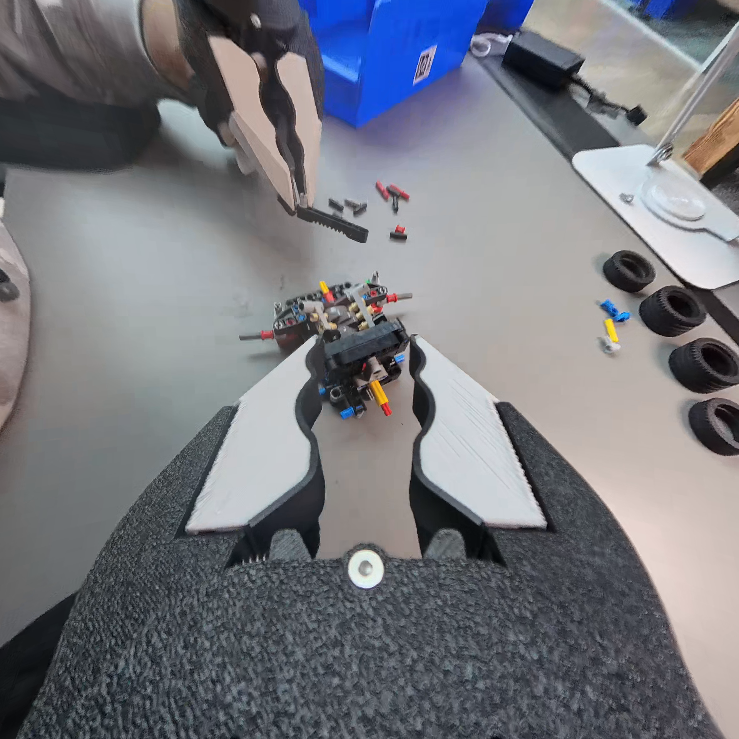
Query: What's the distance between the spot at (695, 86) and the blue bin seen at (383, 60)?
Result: 381.9 centimetres
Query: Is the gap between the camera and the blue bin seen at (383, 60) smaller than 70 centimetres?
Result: Yes
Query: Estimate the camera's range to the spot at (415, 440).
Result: 21.0 centimetres
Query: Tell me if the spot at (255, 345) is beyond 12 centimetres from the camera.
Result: Yes
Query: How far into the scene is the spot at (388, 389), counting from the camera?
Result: 22.5 centimetres
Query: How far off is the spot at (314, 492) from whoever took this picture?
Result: 7.2 centimetres
